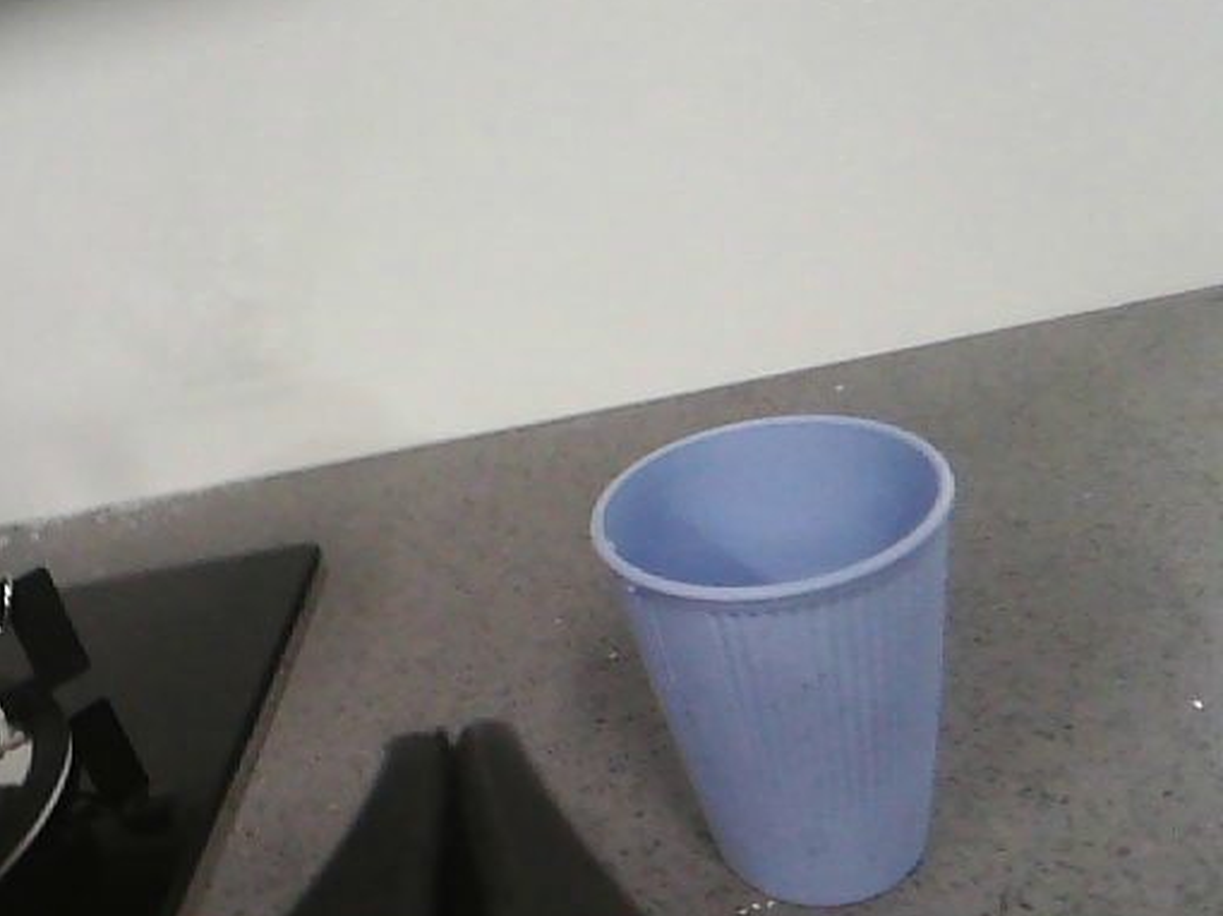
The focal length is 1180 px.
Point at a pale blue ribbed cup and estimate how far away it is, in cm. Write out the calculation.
Location: (773, 550)
Opposite edges: (751, 883), (777, 419)
Size in pixels = √((777 − 751)² + (883 − 419)²) = 465 px
True size ≈ 12.0 cm
Distance from the camera = focal length × true size / size in pixels = 1180 × 12.0 / 465 = 30.5 cm
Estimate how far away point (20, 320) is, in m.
0.60
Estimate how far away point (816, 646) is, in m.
0.25
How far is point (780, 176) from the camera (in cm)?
53.4
